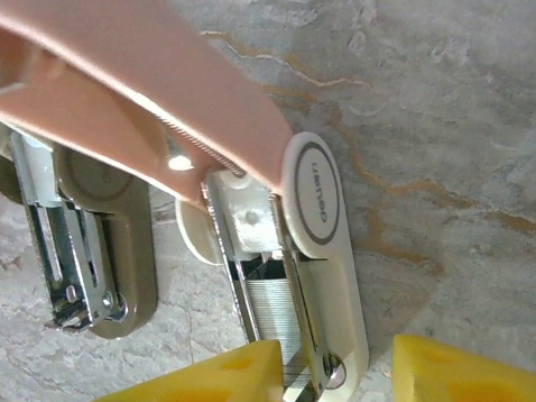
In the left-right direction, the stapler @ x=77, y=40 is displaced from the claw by 3 cm left.
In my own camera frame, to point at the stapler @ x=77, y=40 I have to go up.
